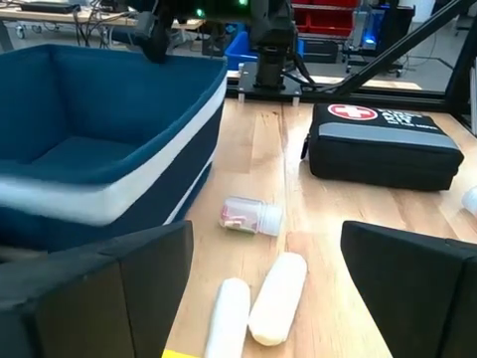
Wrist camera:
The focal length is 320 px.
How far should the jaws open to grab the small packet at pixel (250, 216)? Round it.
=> My estimate is 3 cm.
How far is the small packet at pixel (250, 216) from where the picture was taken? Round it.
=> I'd say 33 cm.
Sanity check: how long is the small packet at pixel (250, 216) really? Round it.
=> My estimate is 6 cm.
